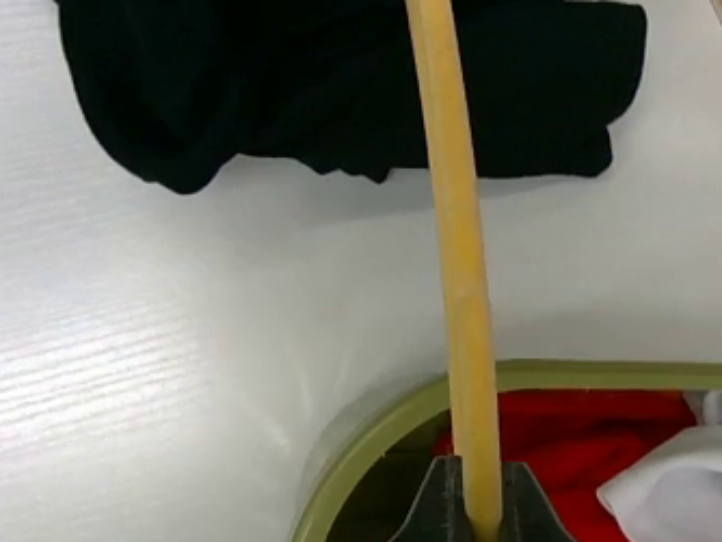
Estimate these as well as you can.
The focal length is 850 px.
Tell me whether pixel (459, 491) is closer to the camera than pixel (617, 497). (Y/N) Answer: Y
Say whether pixel (286, 327) sits closer to the lens than pixel (679, 517) does. (Y/N) Answer: N
Give an estimate of the distance between pixel (286, 327) and pixel (645, 22). I need it in centimetres. A rough figure will do. Answer: about 22cm
